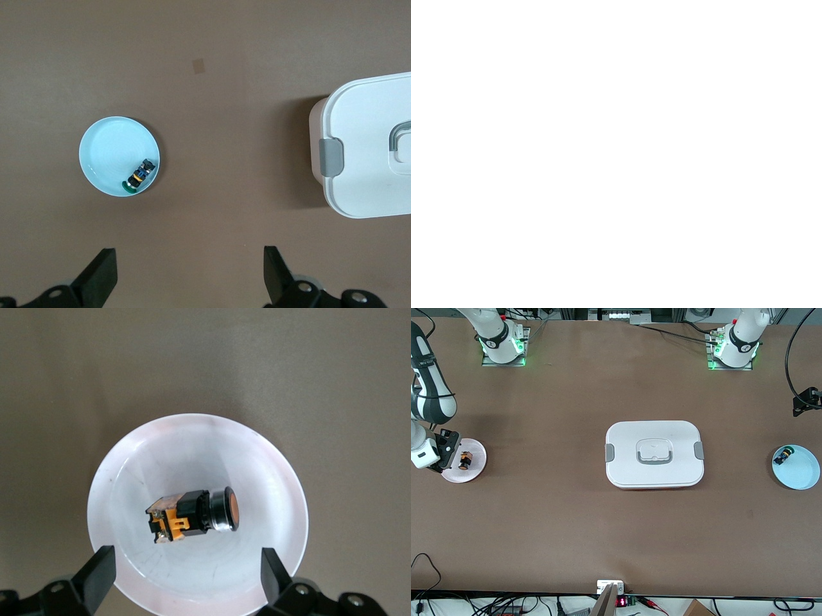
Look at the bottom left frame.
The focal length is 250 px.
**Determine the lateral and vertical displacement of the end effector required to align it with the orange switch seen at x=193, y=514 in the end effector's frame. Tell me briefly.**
Shift it 0.1 centimetres right and 1.9 centimetres up.

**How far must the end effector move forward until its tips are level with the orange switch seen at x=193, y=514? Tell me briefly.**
Approximately 2.1 centimetres.

